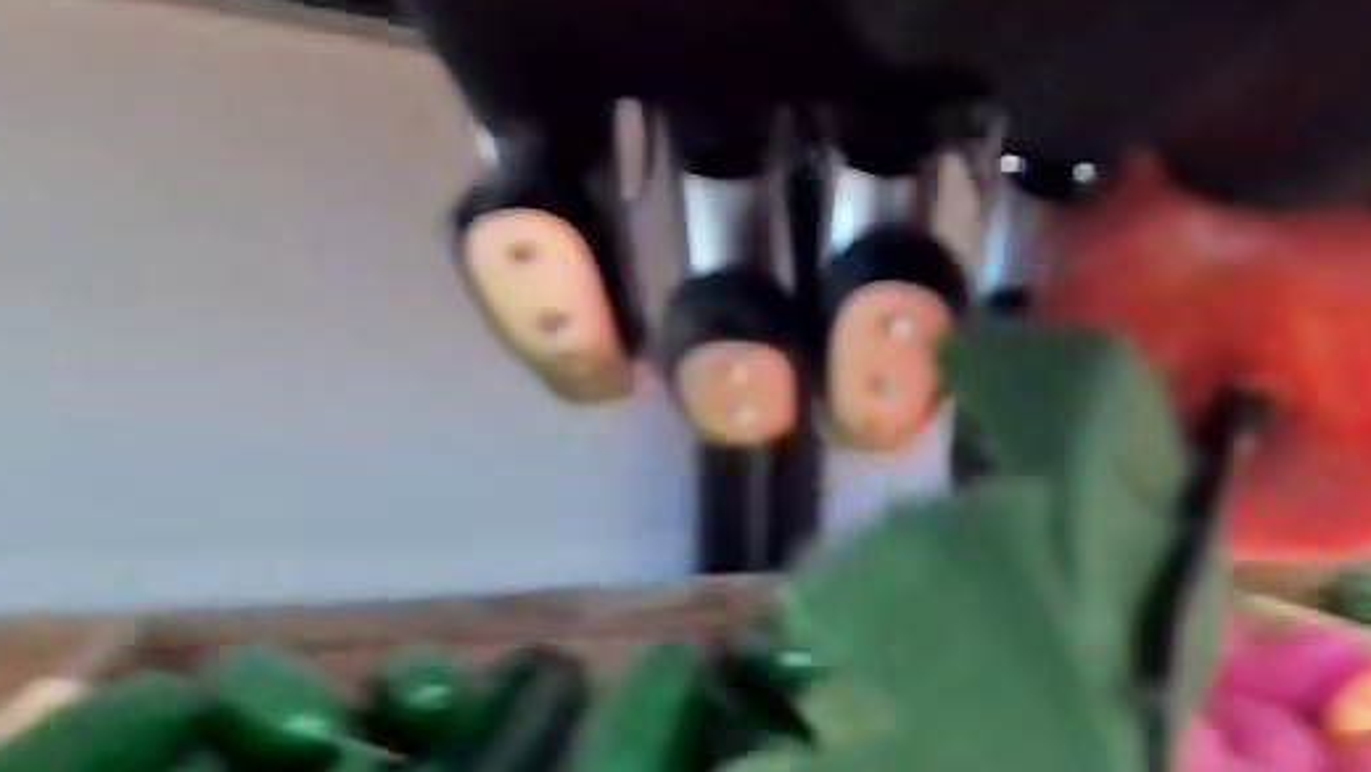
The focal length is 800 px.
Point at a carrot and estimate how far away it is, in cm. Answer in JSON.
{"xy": [1361, 366], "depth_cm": 9.2}
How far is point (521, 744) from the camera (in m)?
0.09
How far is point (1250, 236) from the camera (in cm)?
7.7
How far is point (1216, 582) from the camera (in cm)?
7.1
